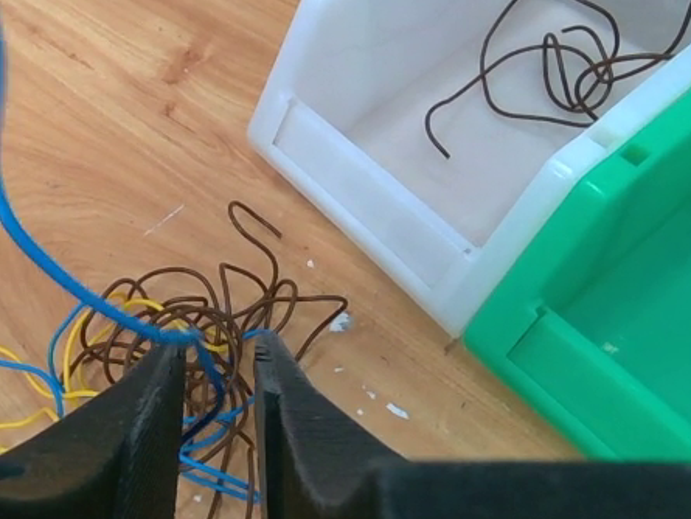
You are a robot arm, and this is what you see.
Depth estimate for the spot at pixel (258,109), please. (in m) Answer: 0.269 metres.
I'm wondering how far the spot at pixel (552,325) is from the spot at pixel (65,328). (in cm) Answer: 19.0 centimetres.
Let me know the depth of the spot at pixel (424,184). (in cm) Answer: 29.2 centimetres.
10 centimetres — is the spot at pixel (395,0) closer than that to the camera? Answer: No.
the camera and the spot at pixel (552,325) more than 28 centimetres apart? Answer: No.
